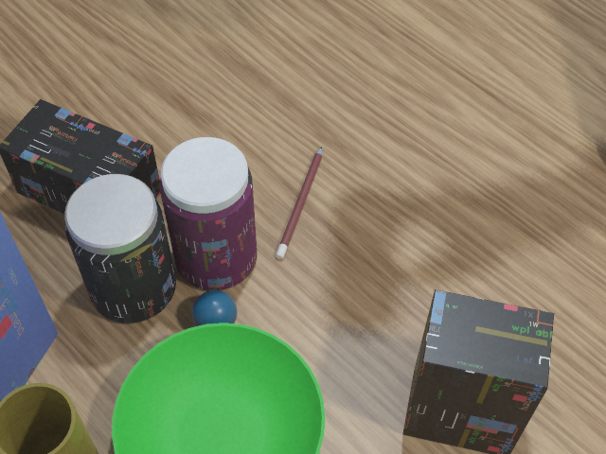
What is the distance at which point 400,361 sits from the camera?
0.854 m

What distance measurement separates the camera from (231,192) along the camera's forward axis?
0.780 metres

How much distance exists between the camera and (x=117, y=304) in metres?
0.836

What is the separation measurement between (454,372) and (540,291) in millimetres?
245

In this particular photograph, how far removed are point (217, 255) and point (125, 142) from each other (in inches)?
6.31

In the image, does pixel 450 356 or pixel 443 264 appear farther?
pixel 443 264

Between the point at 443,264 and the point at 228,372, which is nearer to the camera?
the point at 228,372

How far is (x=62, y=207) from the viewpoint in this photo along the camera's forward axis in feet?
3.062

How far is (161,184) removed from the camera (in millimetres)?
806

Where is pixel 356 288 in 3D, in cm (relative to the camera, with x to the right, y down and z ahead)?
(5.3, 6.1, 89.7)

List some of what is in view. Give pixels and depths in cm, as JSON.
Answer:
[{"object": "box", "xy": [478, 373], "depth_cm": 68.2}, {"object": "pen", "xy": [298, 205], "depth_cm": 94.3}]

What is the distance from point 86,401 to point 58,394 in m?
0.103

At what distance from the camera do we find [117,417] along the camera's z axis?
0.777 metres

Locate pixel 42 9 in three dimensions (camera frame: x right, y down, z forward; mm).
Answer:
(-321, -267, 1114)

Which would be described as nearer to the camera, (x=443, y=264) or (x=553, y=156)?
(x=443, y=264)

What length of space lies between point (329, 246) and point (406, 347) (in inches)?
5.31

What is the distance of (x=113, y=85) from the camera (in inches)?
41.17

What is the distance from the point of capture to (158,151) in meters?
0.992
